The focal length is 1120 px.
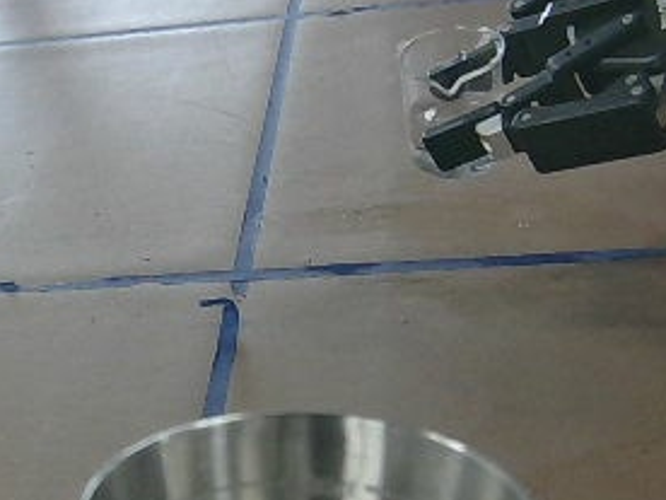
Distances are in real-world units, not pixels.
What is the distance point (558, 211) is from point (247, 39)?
374mm

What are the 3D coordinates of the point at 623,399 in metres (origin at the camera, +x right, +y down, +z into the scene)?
(0.126, 0.065, 0.503)

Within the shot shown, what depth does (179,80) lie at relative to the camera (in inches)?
34.23

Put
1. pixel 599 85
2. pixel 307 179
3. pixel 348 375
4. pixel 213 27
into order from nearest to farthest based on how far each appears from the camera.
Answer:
pixel 599 85, pixel 348 375, pixel 307 179, pixel 213 27

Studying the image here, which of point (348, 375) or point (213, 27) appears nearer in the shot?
point (348, 375)

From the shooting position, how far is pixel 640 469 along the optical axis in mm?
466

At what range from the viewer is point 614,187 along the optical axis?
0.662 m

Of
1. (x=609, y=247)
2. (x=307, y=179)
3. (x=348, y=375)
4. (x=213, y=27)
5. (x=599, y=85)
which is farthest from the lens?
(x=213, y=27)

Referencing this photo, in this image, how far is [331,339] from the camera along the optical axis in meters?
0.561

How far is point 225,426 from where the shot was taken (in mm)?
248

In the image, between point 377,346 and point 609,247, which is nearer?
point 377,346

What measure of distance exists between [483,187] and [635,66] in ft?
0.706

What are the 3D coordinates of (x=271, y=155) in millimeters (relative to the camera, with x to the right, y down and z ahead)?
(-41, -62, 743)

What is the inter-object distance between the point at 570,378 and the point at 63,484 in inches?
9.15

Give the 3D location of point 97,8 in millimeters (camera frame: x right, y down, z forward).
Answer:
(-220, -226, 1041)

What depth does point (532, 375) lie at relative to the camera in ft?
1.717

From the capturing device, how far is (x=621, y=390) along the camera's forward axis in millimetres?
510

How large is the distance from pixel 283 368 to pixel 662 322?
180 millimetres

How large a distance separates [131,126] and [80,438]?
0.344m

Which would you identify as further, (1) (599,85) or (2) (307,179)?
(2) (307,179)

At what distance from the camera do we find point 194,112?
81.3cm

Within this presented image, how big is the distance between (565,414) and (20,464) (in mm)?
244

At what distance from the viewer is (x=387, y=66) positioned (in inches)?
33.39
